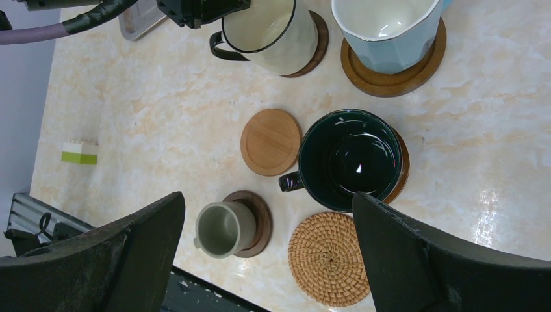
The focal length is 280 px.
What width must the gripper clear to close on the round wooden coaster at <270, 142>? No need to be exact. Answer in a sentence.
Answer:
I'd estimate 9 cm.
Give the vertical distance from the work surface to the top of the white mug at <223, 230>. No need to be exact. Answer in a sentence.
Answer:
Its top is 6 cm up.
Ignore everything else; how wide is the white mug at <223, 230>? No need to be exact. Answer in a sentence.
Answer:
I'd put it at 7 cm.
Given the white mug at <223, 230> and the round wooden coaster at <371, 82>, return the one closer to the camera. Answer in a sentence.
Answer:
The round wooden coaster sits closer.
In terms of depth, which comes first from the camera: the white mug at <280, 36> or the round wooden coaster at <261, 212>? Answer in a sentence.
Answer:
The white mug is closest.
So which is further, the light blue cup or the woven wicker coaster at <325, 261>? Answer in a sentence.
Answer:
It's the woven wicker coaster.
